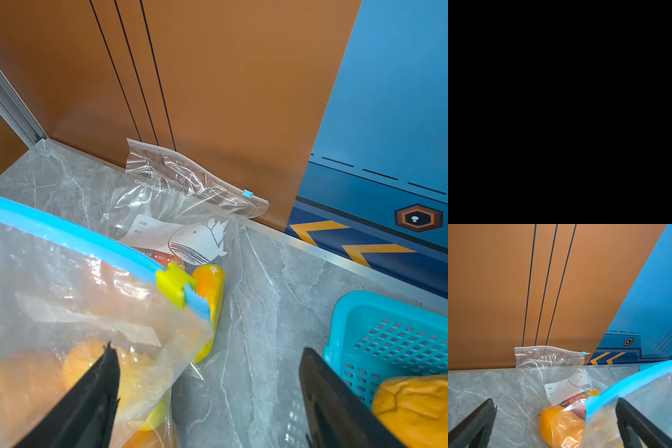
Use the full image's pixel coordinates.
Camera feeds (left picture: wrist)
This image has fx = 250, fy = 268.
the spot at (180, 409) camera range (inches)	12
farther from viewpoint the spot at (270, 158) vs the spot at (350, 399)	spot at (270, 158)
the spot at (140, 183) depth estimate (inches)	19
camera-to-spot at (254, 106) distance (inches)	11
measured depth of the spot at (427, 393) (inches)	10
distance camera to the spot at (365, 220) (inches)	13
